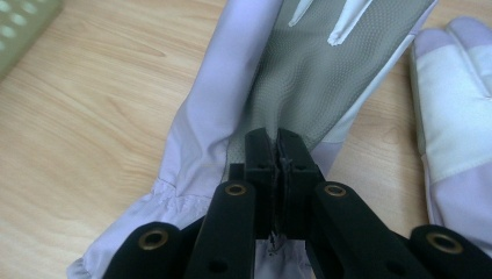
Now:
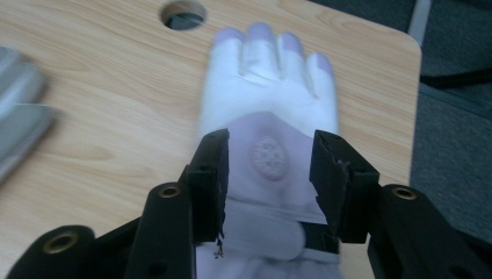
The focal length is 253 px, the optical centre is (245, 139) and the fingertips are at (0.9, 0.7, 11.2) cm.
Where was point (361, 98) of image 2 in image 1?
out of view
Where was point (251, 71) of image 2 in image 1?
out of view
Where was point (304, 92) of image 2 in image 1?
out of view
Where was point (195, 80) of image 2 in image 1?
[387, 95]
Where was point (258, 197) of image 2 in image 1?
out of view
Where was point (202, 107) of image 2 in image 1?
[430, 135]
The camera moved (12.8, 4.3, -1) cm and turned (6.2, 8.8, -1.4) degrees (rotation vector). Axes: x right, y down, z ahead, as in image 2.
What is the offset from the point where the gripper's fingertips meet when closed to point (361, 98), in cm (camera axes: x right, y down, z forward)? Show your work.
Same point in image 1: out of view, so can't triangulate
Depth by eye: about 23.7 cm
Right of the camera = (x - centre x) * depth / focal length = (361 - 245) * 23.7 / 253 = 10.9 cm
Down from the camera = (y - centre y) * depth / focal length = (98 - 139) * 23.7 / 253 = -3.8 cm
Offset = (right, down, depth) - fingertips = (10.9, -3.8, 23.7) - (0.9, 0.7, 11.2) = (10.0, -4.5, 12.5) cm
Between the fingers? no
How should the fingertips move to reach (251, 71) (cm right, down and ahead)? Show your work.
Same point in image 1: out of view, so can't triangulate
Depth by eye: about 19.0 cm
Right of the camera = (x - centre x) * depth / focal length = (251 - 245) * 19.0 / 253 = 0.5 cm
Down from the camera = (y - centre y) * depth / focal length = (71 - 139) * 19.0 / 253 = -5.1 cm
Offset = (right, down, depth) - fingertips = (0.5, -5.1, 19.0) - (0.9, 0.7, 11.2) = (-0.4, -5.8, 7.8) cm
Between the fingers? no
